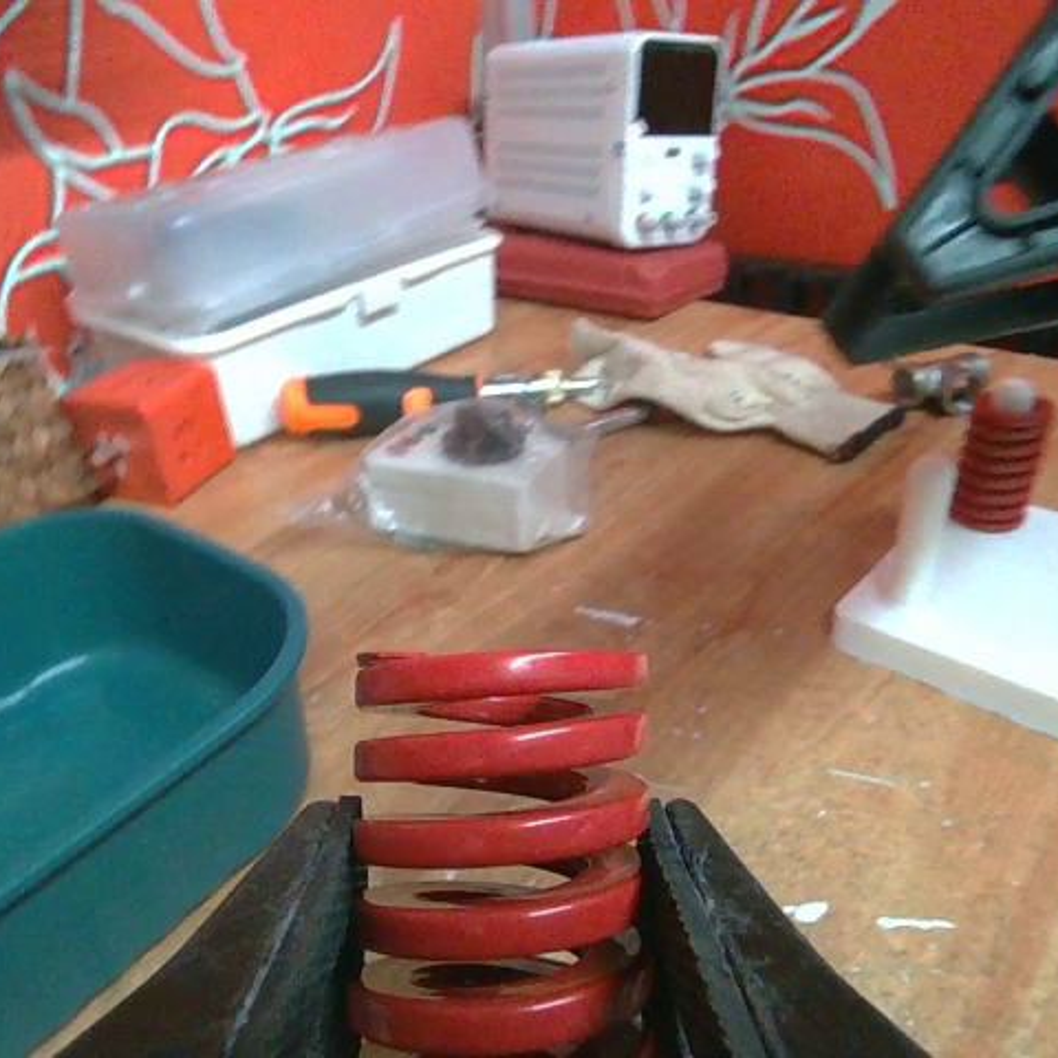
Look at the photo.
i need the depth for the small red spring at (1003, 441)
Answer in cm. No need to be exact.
33 cm
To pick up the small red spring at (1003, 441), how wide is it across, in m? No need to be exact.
0.03 m
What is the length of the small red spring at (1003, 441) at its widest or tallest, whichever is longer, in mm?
57 mm
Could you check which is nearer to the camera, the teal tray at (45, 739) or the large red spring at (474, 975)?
the large red spring
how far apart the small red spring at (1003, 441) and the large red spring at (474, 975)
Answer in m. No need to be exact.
0.33 m
